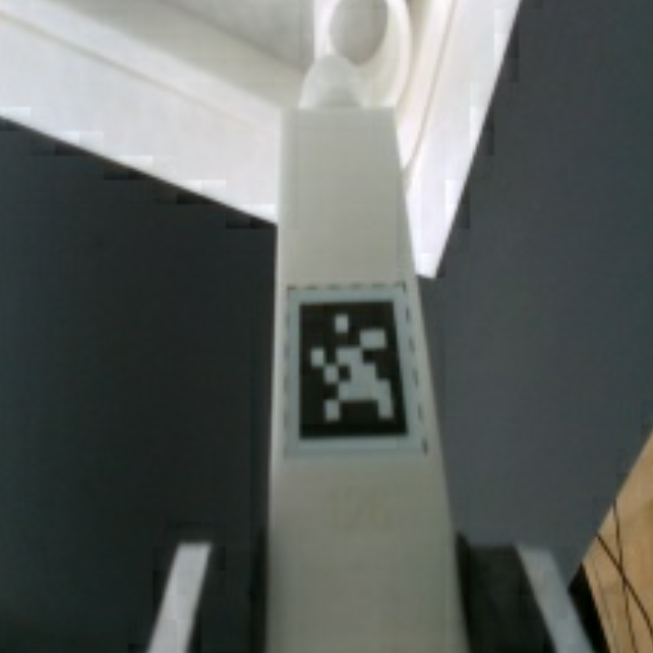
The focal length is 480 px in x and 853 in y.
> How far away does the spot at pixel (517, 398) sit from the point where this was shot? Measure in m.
0.265 m
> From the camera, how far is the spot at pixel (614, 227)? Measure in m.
0.228 m
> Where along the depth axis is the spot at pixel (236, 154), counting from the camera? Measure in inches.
7.0 in
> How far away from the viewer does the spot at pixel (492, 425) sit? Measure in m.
0.272 m
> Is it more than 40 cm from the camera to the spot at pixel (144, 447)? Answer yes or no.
no
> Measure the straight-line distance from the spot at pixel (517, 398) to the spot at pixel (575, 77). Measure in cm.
10.3 cm
